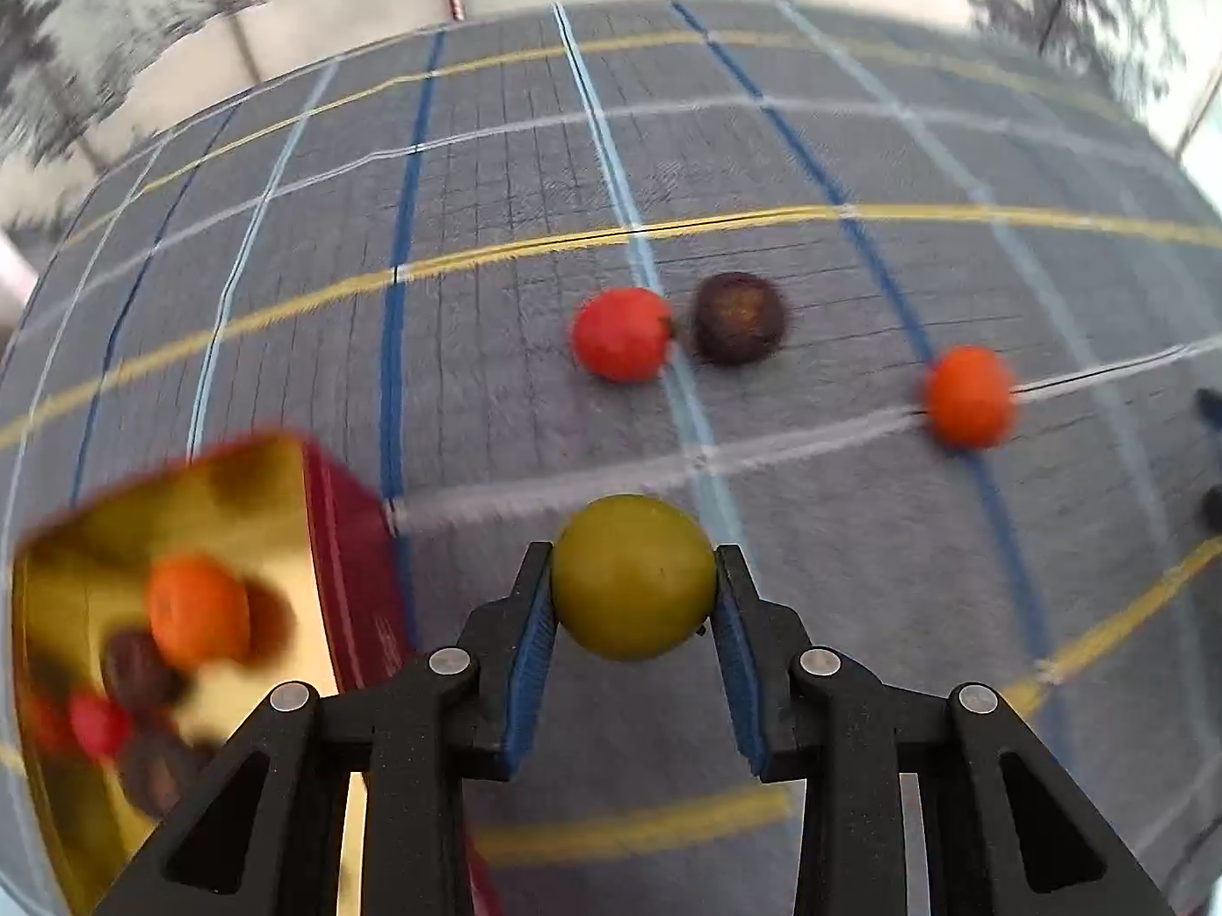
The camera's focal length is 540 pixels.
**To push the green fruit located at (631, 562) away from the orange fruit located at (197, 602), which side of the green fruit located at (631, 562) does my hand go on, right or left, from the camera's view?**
left

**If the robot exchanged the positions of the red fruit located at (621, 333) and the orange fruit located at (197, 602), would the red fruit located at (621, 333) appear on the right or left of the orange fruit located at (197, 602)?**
left

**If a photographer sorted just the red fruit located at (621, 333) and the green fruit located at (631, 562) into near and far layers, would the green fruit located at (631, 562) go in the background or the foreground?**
the foreground

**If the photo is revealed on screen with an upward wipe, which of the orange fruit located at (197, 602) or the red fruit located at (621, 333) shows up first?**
the orange fruit

